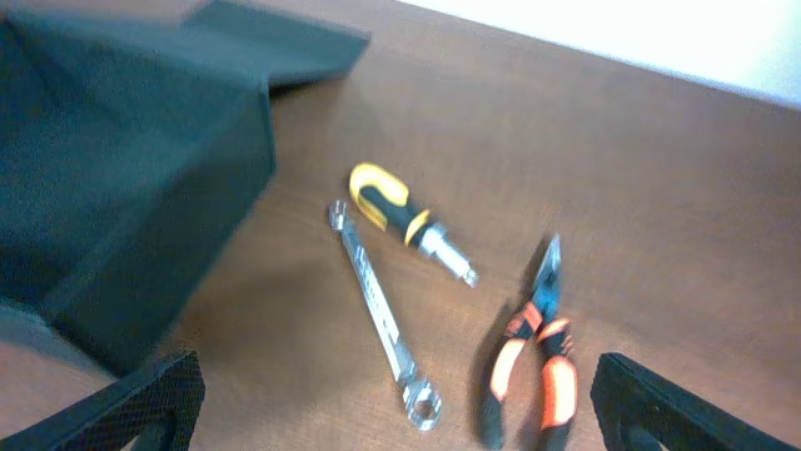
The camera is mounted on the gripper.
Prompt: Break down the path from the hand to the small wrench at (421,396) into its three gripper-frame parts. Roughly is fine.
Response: Right 1 inch, down 5 inches, forward 4 inches

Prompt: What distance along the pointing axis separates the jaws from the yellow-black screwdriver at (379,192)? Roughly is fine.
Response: About 8 inches

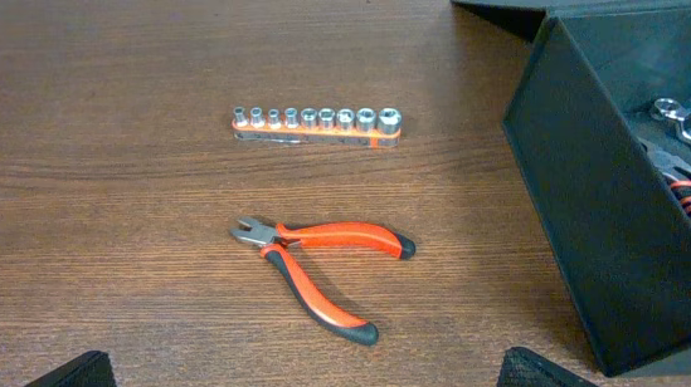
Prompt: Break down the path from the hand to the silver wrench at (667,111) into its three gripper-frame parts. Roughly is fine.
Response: Right 10 inches, up 1 inch, forward 8 inches

